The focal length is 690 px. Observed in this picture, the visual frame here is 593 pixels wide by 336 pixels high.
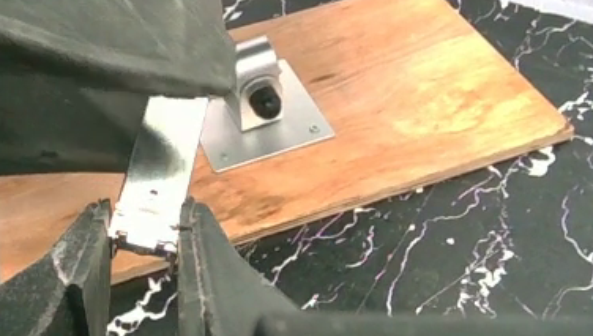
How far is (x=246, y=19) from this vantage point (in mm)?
663

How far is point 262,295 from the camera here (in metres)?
0.093

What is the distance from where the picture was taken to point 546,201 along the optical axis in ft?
1.709

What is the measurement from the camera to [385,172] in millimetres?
520

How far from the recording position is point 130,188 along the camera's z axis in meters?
0.138

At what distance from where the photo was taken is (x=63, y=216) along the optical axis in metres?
0.487

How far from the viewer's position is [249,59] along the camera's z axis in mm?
504

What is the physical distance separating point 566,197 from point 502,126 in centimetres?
6.9

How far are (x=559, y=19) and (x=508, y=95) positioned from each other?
13.4cm

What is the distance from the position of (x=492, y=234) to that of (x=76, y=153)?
0.390m

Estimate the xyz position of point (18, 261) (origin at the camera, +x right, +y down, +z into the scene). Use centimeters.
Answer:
(-19.6, 6.6, 46.1)

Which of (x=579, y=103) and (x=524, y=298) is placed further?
(x=579, y=103)

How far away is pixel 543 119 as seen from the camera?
0.557 metres

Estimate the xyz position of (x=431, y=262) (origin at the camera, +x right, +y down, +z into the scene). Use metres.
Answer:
(0.088, 0.063, 0.485)

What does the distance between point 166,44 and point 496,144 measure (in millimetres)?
451

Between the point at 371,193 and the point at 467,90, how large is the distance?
13.5 cm

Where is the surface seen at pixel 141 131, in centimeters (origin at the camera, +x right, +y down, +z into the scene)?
(-3.4, -0.8, 14.5)

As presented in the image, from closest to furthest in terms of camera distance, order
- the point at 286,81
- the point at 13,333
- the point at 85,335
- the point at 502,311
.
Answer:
the point at 13,333
the point at 85,335
the point at 502,311
the point at 286,81

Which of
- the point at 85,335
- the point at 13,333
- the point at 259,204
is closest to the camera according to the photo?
the point at 13,333

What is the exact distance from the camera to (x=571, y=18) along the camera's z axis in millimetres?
659

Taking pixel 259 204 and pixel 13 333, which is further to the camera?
pixel 259 204

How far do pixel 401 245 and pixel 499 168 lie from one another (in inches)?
4.14

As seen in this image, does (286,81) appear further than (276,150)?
Yes
